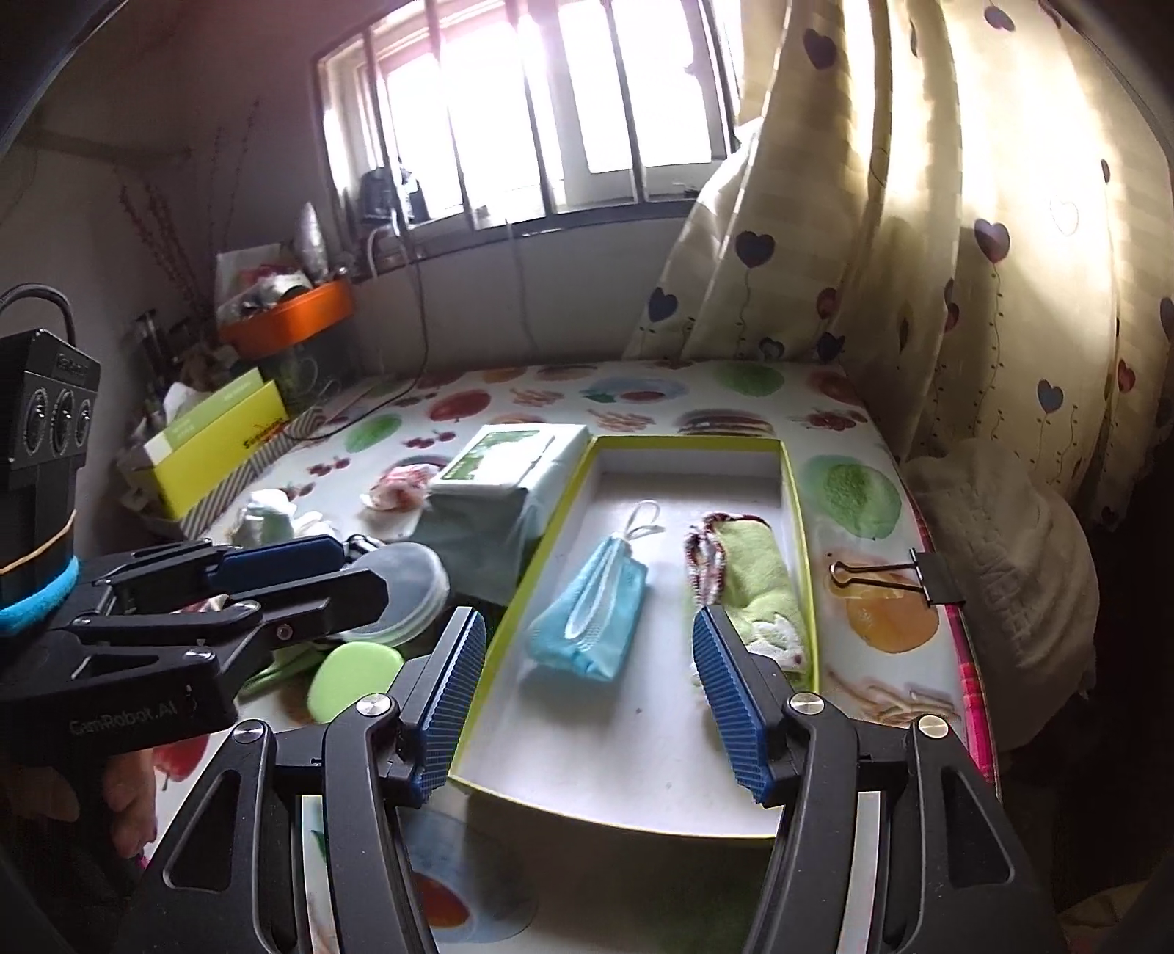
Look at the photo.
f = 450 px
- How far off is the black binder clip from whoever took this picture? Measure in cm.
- 22.4 cm.
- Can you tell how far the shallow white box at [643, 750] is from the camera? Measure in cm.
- 18.7 cm.
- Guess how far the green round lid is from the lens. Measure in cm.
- 17.7 cm.
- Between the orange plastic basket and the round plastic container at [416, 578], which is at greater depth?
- The orange plastic basket.
